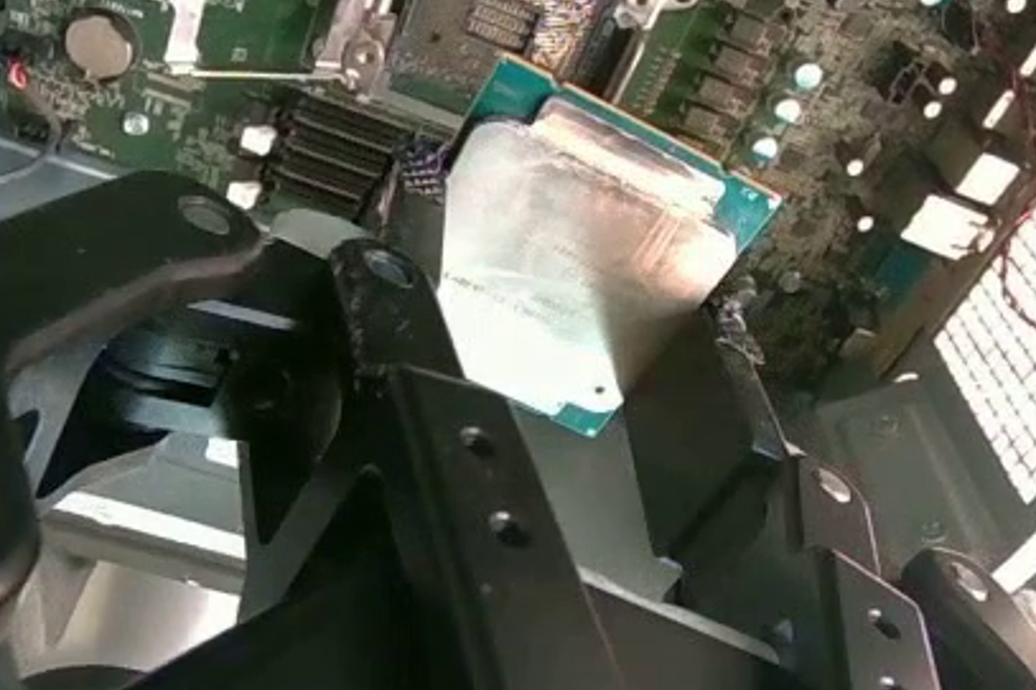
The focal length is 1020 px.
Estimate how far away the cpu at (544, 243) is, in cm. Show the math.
True span ≈ 3.9 cm
Edges: (444, 189), (677, 315)
Apparent span = √((677 - 444)² + (315 - 189)²) = 265 px
Depth = focal length × true span / apparent span = 1020 × 3.9 / 265 = 15.0 cm
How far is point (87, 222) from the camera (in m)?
0.09
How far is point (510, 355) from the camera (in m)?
0.16
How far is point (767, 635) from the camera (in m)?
0.10
